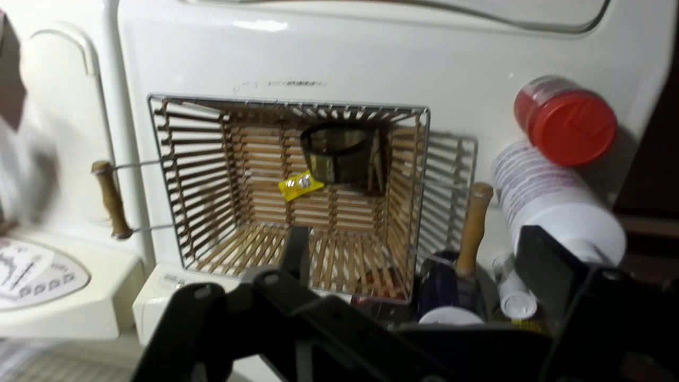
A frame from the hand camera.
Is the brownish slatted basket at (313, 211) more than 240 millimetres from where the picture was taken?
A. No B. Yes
B
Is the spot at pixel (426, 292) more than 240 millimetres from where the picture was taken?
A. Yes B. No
A
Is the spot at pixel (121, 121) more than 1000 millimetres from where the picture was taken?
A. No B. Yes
A
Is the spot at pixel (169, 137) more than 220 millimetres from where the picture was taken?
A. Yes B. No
A
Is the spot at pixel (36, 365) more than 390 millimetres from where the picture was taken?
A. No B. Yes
B
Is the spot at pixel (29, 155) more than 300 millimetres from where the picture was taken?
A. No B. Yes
B
